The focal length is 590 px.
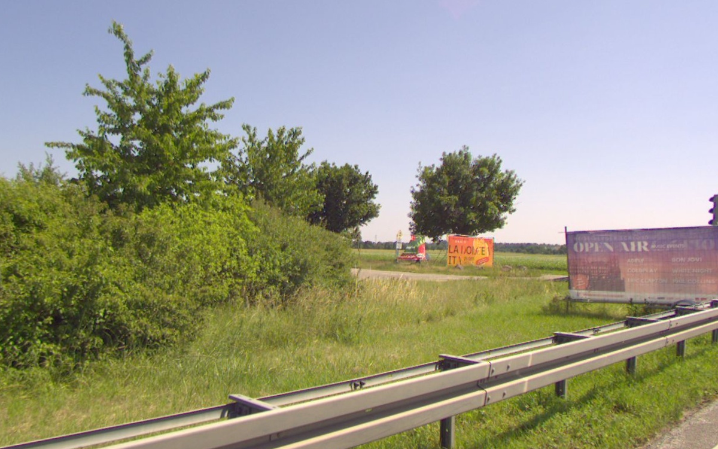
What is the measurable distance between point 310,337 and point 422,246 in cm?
4211

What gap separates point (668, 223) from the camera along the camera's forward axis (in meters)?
15.3

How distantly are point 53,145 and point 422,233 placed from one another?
49451 mm

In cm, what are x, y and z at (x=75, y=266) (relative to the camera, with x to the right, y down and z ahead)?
(-380, 53, 750)

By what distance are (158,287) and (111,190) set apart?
177 inches

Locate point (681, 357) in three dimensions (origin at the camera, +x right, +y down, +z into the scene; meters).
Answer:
(4.21, 1.71, 8.55)

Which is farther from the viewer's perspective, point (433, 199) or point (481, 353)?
point (433, 199)

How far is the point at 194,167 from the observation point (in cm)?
1327

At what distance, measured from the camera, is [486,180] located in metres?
59.9

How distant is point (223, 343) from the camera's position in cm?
869

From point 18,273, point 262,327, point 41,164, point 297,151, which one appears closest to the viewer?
point 18,273

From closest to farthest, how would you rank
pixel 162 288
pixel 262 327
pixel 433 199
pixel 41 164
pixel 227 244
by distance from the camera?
pixel 162 288
pixel 262 327
pixel 41 164
pixel 227 244
pixel 433 199

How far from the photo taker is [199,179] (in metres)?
14.0

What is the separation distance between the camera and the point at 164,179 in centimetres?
1252

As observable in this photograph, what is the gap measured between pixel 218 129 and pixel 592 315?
1003 cm

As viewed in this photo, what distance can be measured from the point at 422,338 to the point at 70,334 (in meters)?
6.35

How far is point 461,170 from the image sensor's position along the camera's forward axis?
59.2m

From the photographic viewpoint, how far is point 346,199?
251 ft

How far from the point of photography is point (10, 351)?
644 centimetres

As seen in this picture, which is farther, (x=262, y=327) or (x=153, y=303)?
(x=262, y=327)

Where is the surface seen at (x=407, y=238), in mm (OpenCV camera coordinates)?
(4029, 1179, 51669)

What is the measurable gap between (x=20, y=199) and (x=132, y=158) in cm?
494

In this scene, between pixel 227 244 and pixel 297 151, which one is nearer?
pixel 227 244
